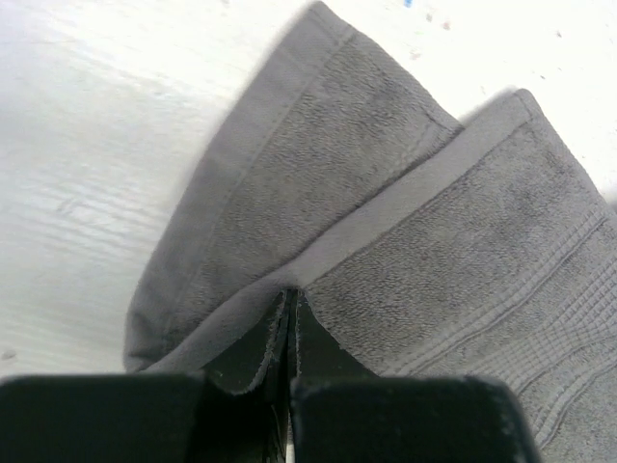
Is the spot at (249, 190) more than 10 in from where the picture was taken? Answer: No.
Give me the range from the camera to the spot at (125, 351). Answer: 5.6 in.
Estimate the real-world distance between the spot at (125, 351) and the spot at (340, 128). Answer: Straight line: 4.7 in.
If I'm looking through this camera, how far away is the spot at (340, 128)? Answer: Roughly 5.6 in.
